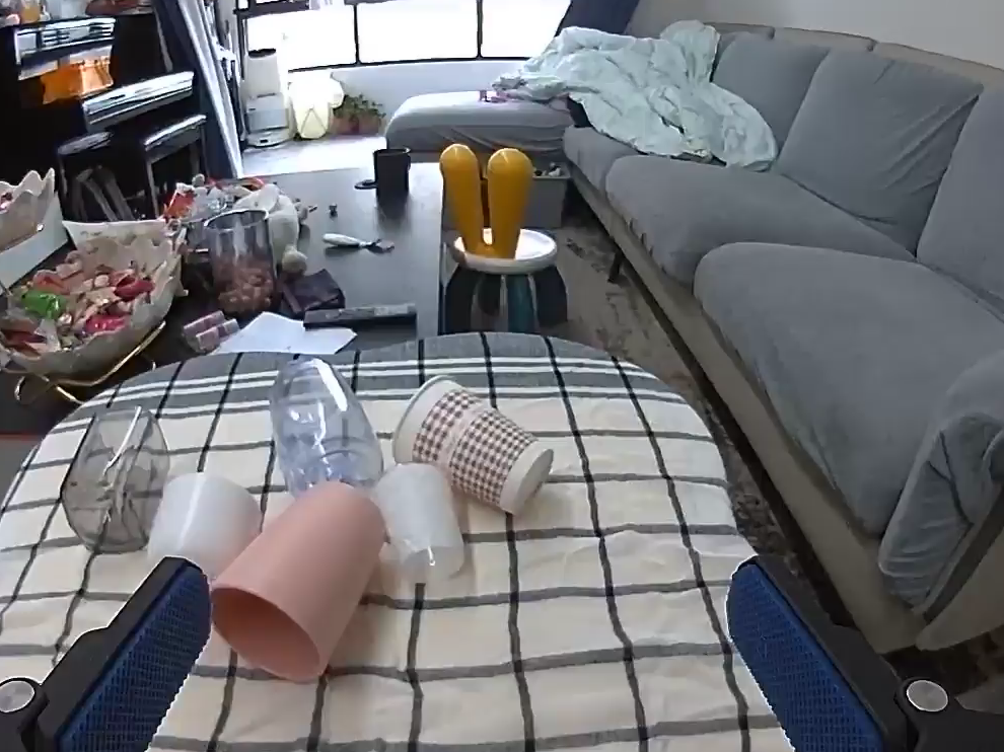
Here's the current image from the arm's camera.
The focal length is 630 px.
Looking at the image, the pink cup at (287, 599) is positioned relative to the checked paper cup at (490, 457) in this vertical direction: down.
In this photo, the way the checked paper cup at (490, 457) must go, left or right, to reach the pink cup at (287, 599) is left.
The checked paper cup at (490, 457) reaches the white cup at (411, 494) after moving, by the camera's directions, 49 millimetres to the left, 20 millimetres down and 20 millimetres back.
